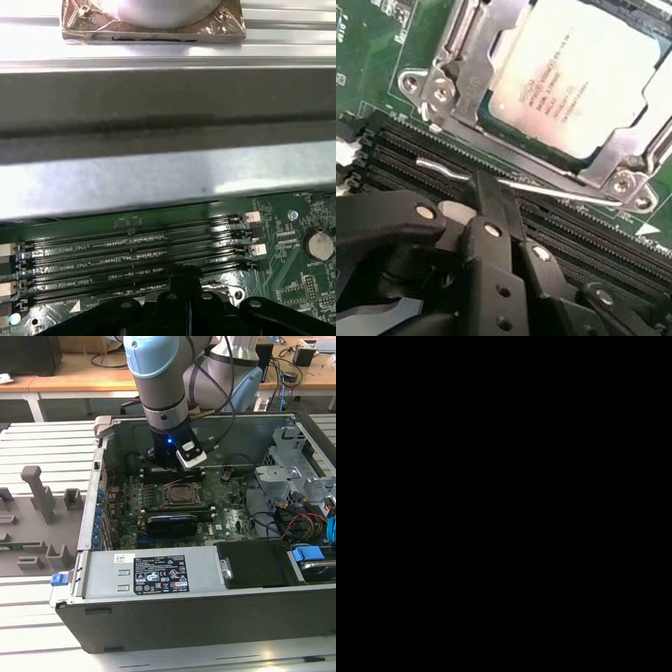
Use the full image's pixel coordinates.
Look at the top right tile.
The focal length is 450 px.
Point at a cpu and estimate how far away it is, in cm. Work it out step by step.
Location: (581, 70)
Edge pixels: (540, 142), (611, 14)
Size in the image = sqrt((611 - 540)**2 + (142 - 14)**2) = 146 px
Real size ~ 4.4 cm
Distance from the camera = focal length * real size / size in the image = 450 * 4.4 / 146 = 13.6 cm
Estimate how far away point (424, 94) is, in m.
0.157
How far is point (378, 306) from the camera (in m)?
0.111
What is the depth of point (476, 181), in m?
0.152
